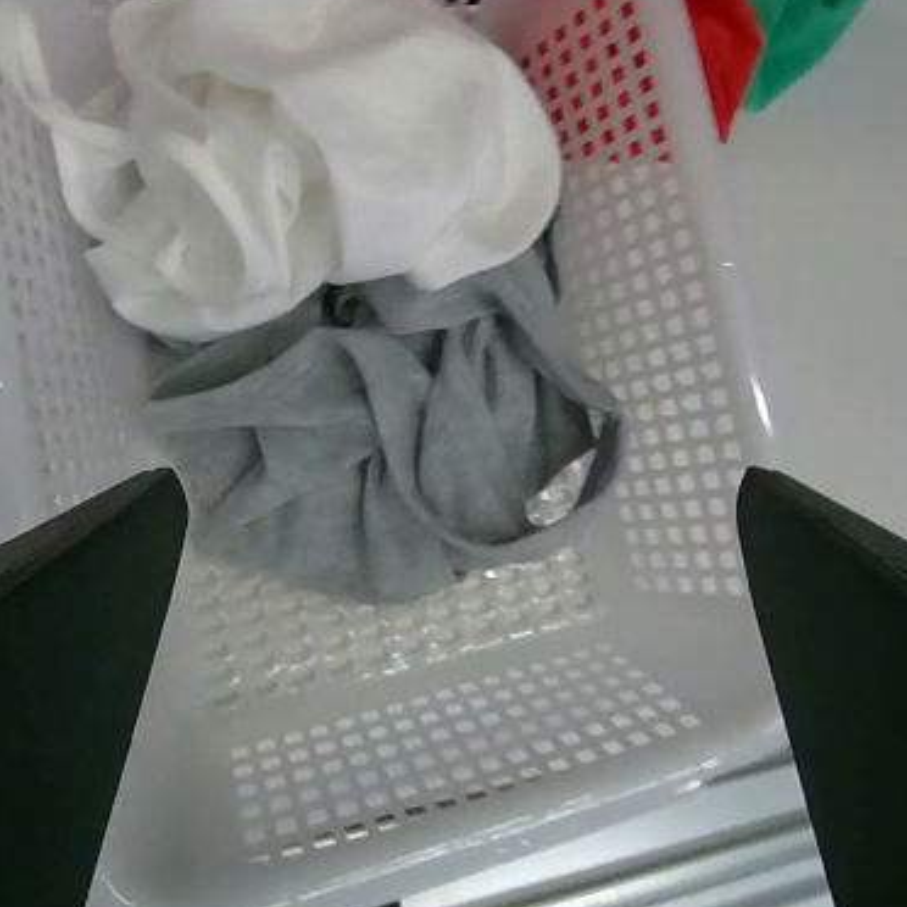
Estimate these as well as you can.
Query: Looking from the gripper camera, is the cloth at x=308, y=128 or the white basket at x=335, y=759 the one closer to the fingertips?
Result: cloth
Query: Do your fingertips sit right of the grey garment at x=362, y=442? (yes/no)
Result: yes
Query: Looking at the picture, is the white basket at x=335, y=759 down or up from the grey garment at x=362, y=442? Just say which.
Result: down
